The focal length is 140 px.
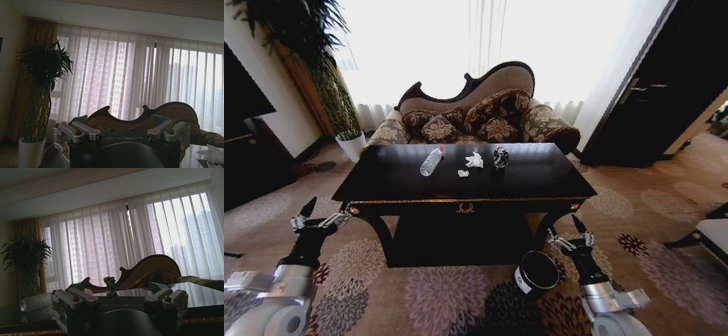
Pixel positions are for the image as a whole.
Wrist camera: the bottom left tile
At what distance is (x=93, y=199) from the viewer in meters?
2.525

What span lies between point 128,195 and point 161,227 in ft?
2.875

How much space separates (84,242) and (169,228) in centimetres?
169.1

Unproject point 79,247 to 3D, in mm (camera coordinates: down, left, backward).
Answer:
(-105, 638, -2826)

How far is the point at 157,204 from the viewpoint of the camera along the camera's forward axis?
8.847 feet

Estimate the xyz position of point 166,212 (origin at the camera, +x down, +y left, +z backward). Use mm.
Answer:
(-784, -1067, -2643)

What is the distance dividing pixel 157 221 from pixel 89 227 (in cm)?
135.4

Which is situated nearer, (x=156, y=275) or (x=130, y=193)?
(x=156, y=275)

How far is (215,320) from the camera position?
320 mm

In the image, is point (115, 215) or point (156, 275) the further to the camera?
point (115, 215)

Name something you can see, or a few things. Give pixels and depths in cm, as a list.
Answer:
- wrapper (110, 286): 56.1 cm

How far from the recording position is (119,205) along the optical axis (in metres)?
2.801

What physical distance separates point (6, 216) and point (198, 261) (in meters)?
3.669

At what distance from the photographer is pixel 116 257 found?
2689 mm

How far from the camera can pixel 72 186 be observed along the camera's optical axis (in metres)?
2.032

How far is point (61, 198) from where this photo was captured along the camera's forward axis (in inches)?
89.50

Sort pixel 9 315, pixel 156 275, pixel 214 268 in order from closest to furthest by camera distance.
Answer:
pixel 9 315
pixel 156 275
pixel 214 268

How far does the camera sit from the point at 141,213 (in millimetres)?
2731
